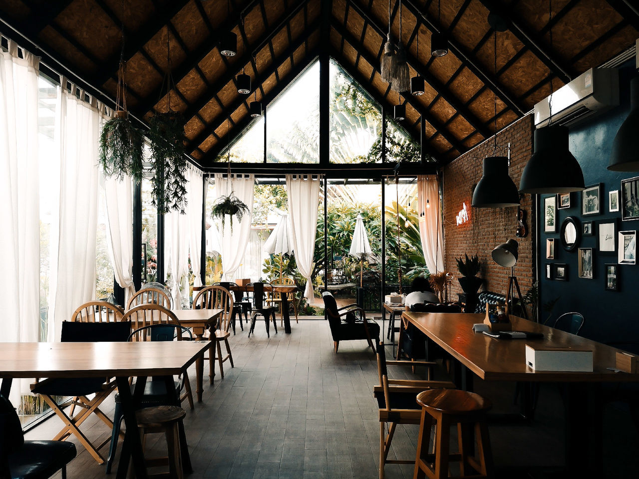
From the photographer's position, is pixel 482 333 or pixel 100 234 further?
pixel 100 234

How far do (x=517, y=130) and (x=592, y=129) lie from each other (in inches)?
64.6

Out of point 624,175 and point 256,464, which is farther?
point 624,175

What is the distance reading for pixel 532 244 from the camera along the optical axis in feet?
19.0

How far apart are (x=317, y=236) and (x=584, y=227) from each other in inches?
253

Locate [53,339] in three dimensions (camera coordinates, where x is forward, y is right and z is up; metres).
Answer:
(4.10, -2.48, -0.93)

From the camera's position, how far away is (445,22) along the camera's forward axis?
20.7ft

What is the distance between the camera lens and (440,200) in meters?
9.38

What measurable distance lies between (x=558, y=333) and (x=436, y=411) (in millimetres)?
1801

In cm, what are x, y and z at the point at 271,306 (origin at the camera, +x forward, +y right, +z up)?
(859, -93, -131)

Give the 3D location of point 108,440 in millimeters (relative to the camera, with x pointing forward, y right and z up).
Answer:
(3158, -1520, -1445)

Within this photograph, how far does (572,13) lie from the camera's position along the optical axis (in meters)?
4.48

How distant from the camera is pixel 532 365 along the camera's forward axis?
236 cm

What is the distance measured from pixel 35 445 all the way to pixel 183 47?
5552 mm

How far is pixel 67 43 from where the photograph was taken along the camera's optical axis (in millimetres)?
4375

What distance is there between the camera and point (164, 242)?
7.67 meters

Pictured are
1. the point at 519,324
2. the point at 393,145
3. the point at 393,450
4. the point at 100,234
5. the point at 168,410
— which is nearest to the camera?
the point at 168,410

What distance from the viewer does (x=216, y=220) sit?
9.46 meters

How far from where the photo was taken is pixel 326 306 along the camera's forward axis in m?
6.07

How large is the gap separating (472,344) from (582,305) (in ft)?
8.36

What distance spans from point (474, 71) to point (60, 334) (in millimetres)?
6206

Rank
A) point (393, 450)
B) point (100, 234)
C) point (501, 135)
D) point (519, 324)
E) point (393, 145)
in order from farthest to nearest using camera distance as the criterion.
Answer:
point (393, 145) → point (501, 135) → point (100, 234) → point (519, 324) → point (393, 450)

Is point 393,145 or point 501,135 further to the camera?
point 393,145
